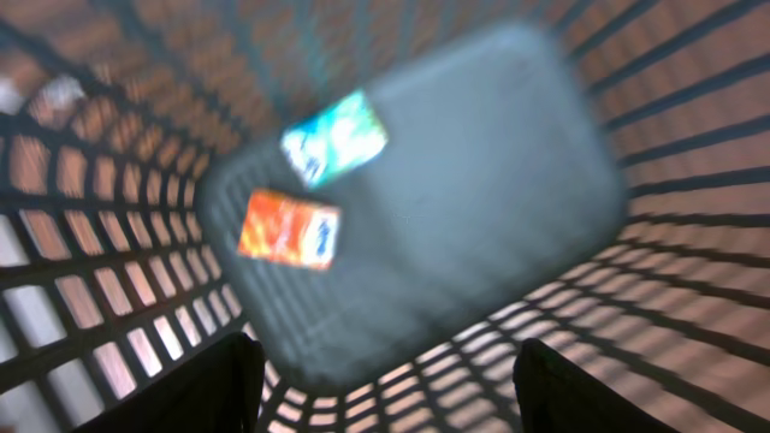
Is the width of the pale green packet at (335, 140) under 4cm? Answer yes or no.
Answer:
No.
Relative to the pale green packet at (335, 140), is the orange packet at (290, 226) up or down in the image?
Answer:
down
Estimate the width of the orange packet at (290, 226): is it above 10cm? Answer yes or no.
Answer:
No.
